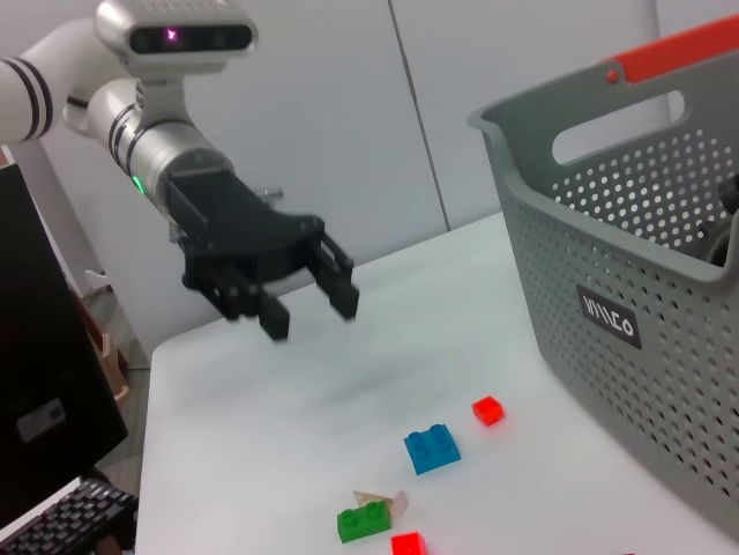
1. What depth does the camera see the small red block @ (487, 411) at, in centimetres? No need to be exact. Say it as you would aloud.
forty-nine centimetres
2. Tell me how far into the scene pixel (501, 505) sits, measured from the camera. [centimetres] No need to be exact. Say it as you would aloud.
forty-two centimetres
3. how far between the small red block @ (487, 411) and pixel (62, 227)
[centimetres] No need to be exact. Say it as you would aloud.
three hundred six centimetres
4. How far from the camera would you say pixel (62, 215) is, in centimetres? No need to be exact. Say it as you would aloud.
three hundred nine centimetres
